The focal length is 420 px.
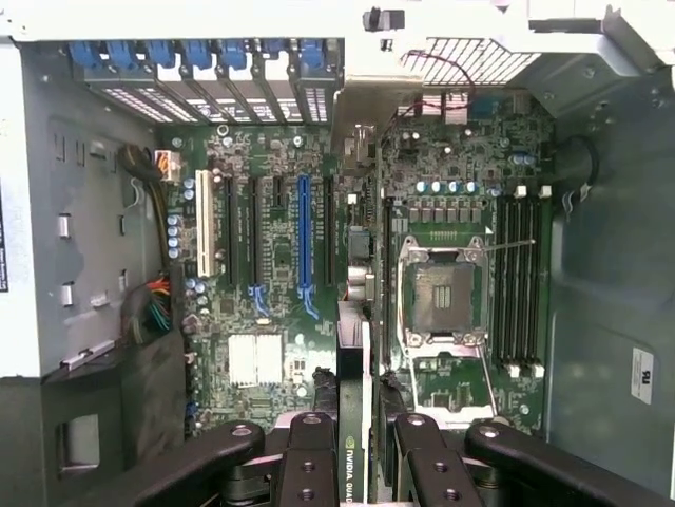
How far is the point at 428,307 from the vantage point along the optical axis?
13.80 inches

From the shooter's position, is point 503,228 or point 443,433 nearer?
point 443,433

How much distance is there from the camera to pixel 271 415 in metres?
0.36

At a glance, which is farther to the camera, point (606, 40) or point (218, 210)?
point (218, 210)

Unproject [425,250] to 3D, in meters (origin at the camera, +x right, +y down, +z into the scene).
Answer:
(0.073, -0.006, 0.344)

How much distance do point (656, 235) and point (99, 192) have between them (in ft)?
1.08

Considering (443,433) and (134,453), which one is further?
(134,453)

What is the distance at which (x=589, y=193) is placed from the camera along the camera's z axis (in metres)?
0.30

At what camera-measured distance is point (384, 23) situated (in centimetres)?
19.1

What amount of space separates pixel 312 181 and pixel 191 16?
0.17 meters

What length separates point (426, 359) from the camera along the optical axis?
35.4 centimetres

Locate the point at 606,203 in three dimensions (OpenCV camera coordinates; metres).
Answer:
(0.180, -0.037, 0.274)

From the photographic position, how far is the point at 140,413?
0.26 m

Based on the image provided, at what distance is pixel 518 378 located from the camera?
355 millimetres

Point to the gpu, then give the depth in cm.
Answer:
(355, 350), 13.1 cm

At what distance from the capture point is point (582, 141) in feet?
0.97

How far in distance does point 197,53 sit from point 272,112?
0.09 m

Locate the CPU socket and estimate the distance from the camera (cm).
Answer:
(443, 290), 35.0 cm
